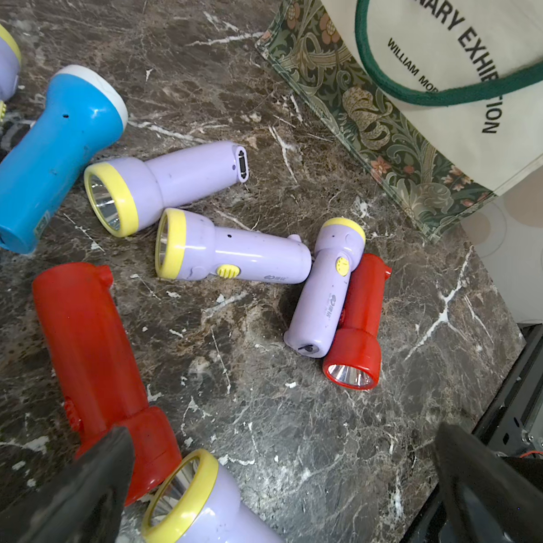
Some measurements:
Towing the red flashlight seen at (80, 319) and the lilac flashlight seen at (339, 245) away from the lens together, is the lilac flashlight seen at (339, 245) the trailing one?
no
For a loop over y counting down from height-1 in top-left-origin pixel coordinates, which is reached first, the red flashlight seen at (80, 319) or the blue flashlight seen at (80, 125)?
the red flashlight
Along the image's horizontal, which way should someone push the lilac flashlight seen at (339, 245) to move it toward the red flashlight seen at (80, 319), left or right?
left
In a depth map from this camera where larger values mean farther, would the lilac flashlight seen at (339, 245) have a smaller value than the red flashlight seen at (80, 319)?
no
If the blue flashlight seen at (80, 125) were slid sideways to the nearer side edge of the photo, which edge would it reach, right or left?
left
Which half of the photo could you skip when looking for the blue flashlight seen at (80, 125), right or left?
right
